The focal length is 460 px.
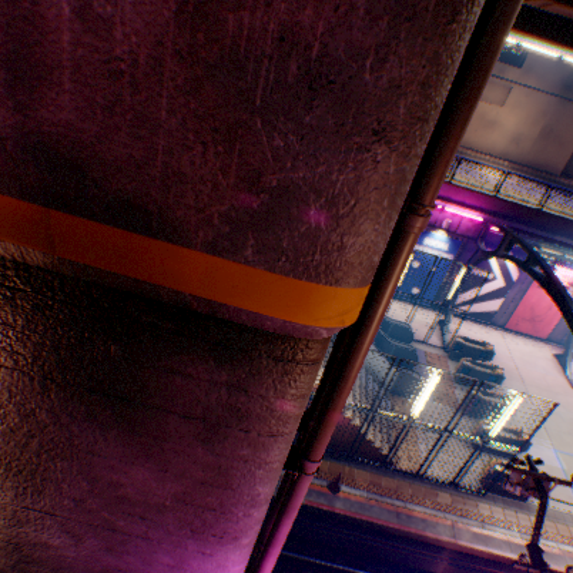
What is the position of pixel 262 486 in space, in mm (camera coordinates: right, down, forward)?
(-213, 1853, 4060)

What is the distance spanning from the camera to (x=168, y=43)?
2.35 m

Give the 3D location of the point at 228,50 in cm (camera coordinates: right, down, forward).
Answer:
(-27, -113, 232)

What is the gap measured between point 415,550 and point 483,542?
2.28 meters

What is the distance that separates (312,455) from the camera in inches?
169

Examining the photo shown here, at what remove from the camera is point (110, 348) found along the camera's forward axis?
135 inches

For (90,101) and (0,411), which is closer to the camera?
(90,101)

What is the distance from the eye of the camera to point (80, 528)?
4687 mm

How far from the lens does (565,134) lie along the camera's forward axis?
40.4m

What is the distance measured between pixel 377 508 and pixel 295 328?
537 inches

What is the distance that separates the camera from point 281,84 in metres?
2.36

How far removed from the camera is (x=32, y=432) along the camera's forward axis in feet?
13.2

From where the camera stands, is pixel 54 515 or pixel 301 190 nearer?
pixel 301 190

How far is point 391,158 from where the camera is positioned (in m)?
2.51

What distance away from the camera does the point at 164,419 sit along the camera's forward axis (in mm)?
3714

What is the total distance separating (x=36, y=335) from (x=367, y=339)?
2521 millimetres

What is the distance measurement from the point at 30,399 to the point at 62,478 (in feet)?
3.32

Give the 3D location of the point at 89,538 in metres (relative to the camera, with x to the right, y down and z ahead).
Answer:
(-2.12, 2.72, 4.76)

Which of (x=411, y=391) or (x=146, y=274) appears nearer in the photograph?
(x=146, y=274)

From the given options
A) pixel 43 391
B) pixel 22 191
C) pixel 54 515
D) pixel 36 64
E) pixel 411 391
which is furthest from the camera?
pixel 411 391

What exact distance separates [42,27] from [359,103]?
1606 millimetres

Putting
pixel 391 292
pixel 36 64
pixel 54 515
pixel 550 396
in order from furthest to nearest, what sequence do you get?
pixel 550 396 > pixel 54 515 > pixel 391 292 > pixel 36 64

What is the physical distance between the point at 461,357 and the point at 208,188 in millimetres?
22568
